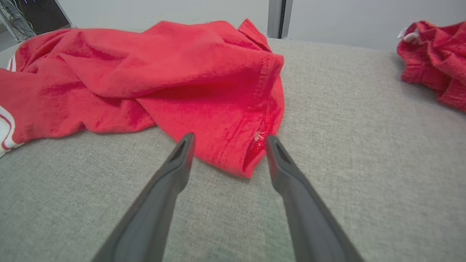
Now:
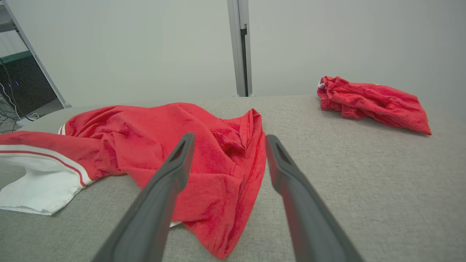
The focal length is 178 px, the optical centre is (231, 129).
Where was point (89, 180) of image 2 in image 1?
[12, 143]
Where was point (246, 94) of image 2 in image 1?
[278, 36]
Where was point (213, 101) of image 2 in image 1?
hidden
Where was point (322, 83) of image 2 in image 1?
[411, 32]
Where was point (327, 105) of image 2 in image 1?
[417, 75]
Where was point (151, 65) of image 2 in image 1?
out of view
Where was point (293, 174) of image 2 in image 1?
on the gripper
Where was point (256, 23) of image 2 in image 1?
out of view
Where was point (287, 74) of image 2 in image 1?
[343, 13]
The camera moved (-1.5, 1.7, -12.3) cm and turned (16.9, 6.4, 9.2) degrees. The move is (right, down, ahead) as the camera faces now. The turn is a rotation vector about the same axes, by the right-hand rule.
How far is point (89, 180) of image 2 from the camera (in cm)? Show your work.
Same point in image 1: (12, 143)
Lens distortion: too large to triangulate
Depth by eye ≈ 23.9 cm
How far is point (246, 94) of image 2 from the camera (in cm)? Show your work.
Same point in image 1: (278, 36)
Lens distortion: small
With the camera's turn undone = (278, 36) rotated by (-16.9, -6.4, -9.2) degrees = (244, 92)
Shift in x = 244 - 246 = -2 px, too small to triangulate
Depth by eye ≈ 76.1 cm
